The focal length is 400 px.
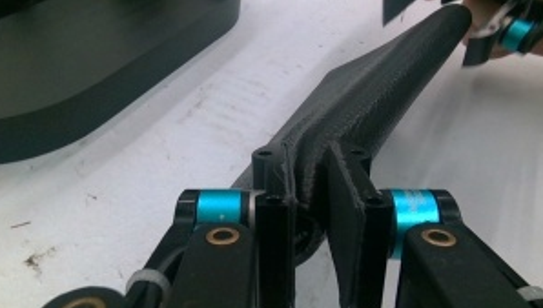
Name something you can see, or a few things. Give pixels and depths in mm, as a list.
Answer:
- pouch (361, 108): 141 mm

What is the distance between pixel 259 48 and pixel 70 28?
0.144m

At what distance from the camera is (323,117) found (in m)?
0.141

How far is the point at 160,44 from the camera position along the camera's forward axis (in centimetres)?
25.7

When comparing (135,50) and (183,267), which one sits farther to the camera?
(135,50)

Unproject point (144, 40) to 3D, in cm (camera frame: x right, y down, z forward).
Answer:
(-9.6, -8.6, 30.5)

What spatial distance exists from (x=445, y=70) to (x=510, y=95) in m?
0.059

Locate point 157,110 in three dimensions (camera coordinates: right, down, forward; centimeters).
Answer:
(-7.3, -2.8, 25.6)

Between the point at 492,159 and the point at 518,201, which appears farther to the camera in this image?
the point at 492,159

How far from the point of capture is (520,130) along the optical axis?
30.5cm

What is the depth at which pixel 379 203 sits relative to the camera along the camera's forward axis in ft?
0.264

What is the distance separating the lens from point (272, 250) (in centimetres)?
8.6

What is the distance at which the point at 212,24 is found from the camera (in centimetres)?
30.4

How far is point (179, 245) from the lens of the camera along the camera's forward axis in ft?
0.261

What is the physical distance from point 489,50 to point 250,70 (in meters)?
0.161

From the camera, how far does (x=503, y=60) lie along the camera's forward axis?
381 mm

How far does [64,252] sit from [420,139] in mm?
229

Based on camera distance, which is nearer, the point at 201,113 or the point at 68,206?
the point at 68,206
